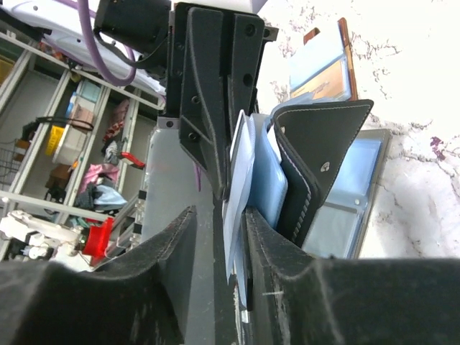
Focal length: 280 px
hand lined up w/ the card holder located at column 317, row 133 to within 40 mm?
Nope.
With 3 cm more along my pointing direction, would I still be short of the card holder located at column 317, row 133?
Yep.
